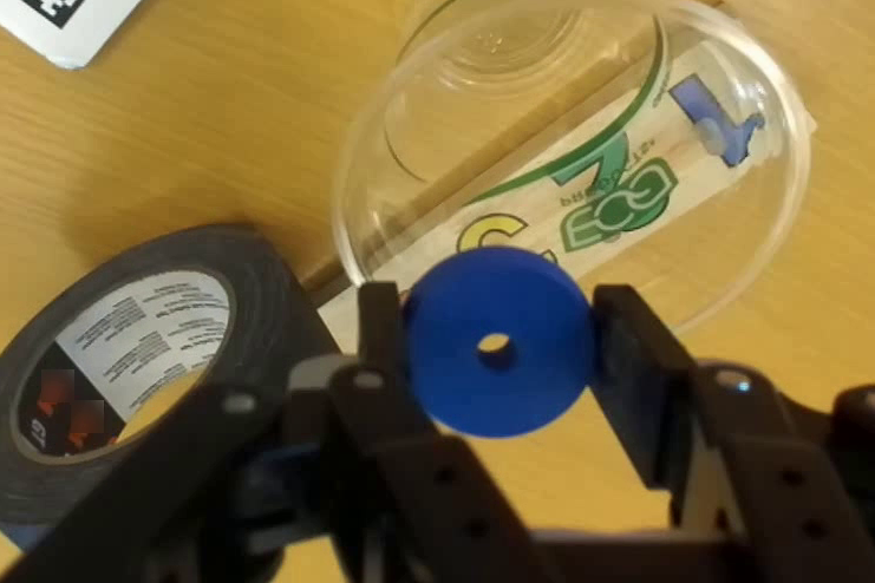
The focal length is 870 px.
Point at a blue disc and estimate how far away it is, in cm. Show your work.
Pixel: (497, 290)
Edge pixels: (488, 246), (511, 436)
Size in the image = sqrt((511 - 488)^2 + (436 - 246)^2) = 191 px
Real size: about 3.6 cm
Distance = focal length * real size / size in the image = 870 * 3.6 / 191 = 16.4 cm
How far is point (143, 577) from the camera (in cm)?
8.7
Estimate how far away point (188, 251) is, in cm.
30.7
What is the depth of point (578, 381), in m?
0.16
